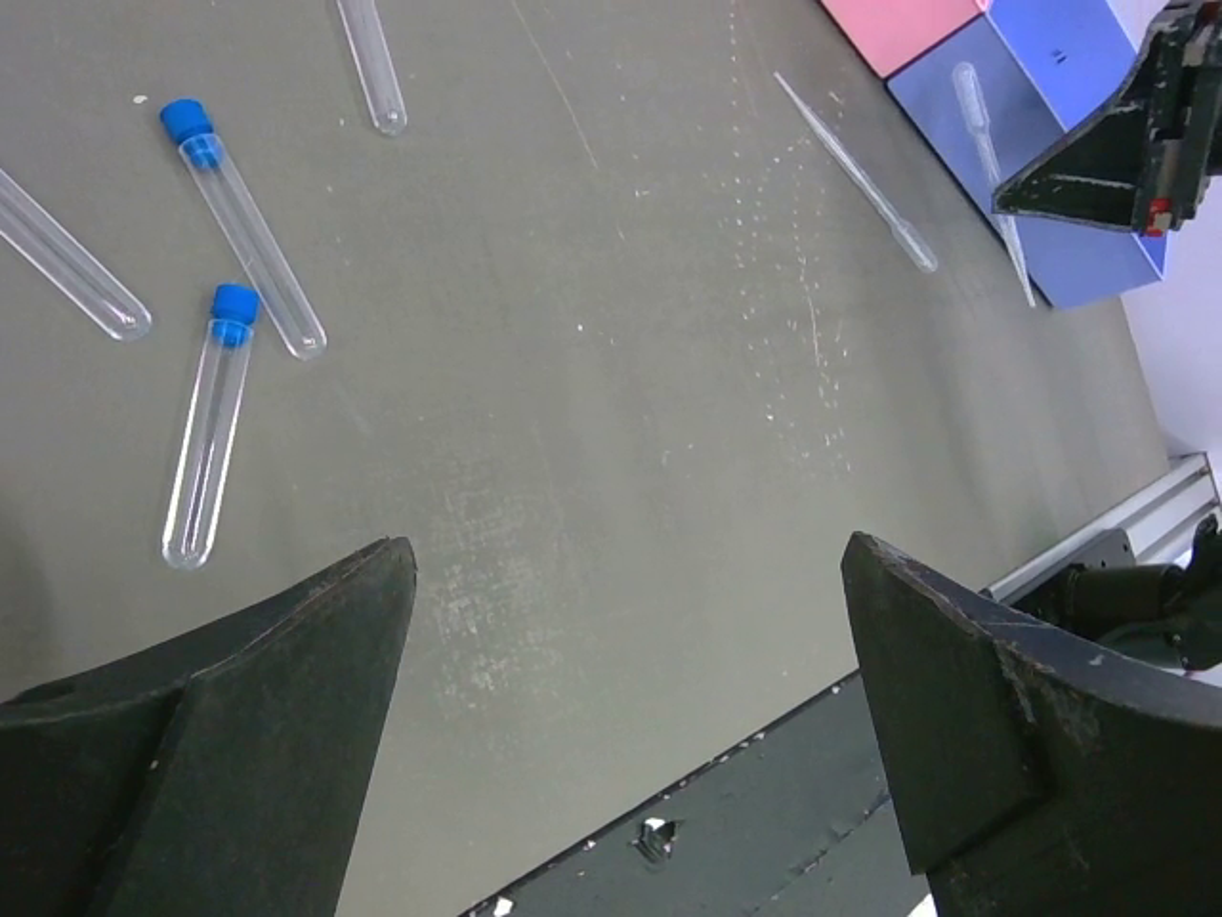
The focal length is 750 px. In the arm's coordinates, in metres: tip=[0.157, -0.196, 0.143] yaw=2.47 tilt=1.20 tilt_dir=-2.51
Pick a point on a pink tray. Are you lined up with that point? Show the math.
Pink tray: at (892, 33)
Where the gripper would land if it went straight down: (410, 593)
Error right in the image ≈ 0.258 m
Error up in the image ≈ 0.341 m
Image right, in the arm's axes = (cos(yaw), sin(yaw)) = (cos(2.47), sin(2.47)) = (-0.783, 0.622)
Image up, in the arm's axes = (-sin(yaw), cos(yaw)) = (-0.622, -0.783)
Move = error right × image right + error up × image up = 0.258 × (-0.783, 0.622) + 0.341 × (-0.622, -0.783) = (-0.414, -0.107) m
Target = tip + move = (0.157, -0.196) + (-0.414, -0.107) = (-0.257, -0.303) m
Length of the move = √((-0.414)² + (-0.107)²) = 0.428 m
Lined up (within 0.02 m)? 0.428 ≥ 0.02, so no
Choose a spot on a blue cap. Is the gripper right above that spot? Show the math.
Blue cap: at (235, 304)
Where the gripper would land if it went straight down: (410, 593)
Error right in the image ≈ -0.066 m
Error up in the image ≈ 0.085 m
Image right, in the arm's axes = (cos(yaw), sin(yaw)) = (cos(2.47), sin(2.47)) = (-0.783, 0.622)
Image up, in the arm's axes = (-sin(yaw), cos(yaw)) = (-0.622, -0.783)
Move = error right × image right + error up × image up = -0.066 × (-0.783, 0.622) + 0.085 × (-0.622, -0.783) = (-0.001, -0.108) m
Target = tip + move = (0.157, -0.196) + (-0.001, -0.108) = (0.156, -0.304) m
Length of the move = √((-0.001)² + (-0.108)²) = 0.108 m
Lined up (within 0.02 m)? 0.108 ≥ 0.02, so no
